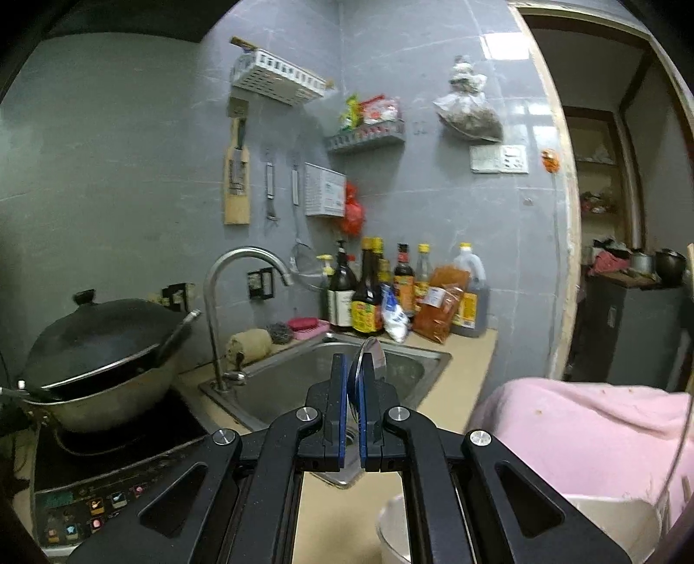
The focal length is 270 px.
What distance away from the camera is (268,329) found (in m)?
0.69

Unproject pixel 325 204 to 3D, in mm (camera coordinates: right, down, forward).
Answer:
(-65, -257, 744)

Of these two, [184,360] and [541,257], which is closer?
[184,360]

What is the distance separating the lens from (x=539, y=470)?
0.669 ft

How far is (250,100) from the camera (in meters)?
0.55

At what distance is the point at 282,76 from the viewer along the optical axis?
482 millimetres

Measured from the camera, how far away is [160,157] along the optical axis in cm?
40.2

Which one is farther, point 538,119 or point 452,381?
point 538,119

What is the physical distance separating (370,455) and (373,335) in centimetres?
66.2

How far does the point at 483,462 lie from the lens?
5.3cm

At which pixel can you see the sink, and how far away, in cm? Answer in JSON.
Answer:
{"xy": [433, 357], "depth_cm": 56.4}

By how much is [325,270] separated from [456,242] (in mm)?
406

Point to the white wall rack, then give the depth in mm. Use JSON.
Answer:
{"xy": [277, 78], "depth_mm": 489}

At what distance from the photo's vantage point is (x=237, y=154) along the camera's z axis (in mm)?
542

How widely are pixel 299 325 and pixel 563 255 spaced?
0.78m

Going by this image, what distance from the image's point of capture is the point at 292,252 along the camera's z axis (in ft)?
2.44

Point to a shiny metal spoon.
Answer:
(377,356)

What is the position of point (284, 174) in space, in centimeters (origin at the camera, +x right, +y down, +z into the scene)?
(-18.0, -33.7, 68.9)

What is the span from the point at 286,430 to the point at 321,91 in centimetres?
80.7

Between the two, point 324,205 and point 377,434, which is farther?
point 324,205
